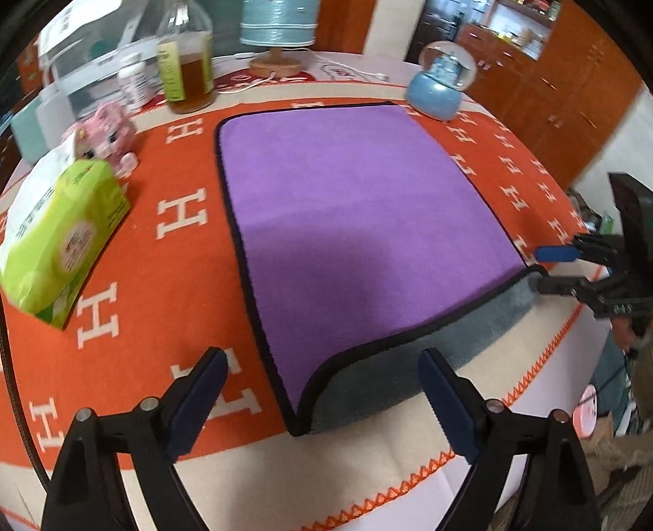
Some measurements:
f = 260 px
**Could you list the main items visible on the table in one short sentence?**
The table holds a purple and grey cloth, a green pack of tissues or wipes, a pink toy, bottles, a lamp and a blue object with a clear globe.

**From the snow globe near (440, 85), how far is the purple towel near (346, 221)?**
0.335 meters

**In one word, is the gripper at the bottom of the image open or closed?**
Open

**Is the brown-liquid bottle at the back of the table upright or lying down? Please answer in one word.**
Upright

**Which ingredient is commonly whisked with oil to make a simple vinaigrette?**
Vinegar

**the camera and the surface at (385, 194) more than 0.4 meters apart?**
no

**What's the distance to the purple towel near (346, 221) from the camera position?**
0.217 meters

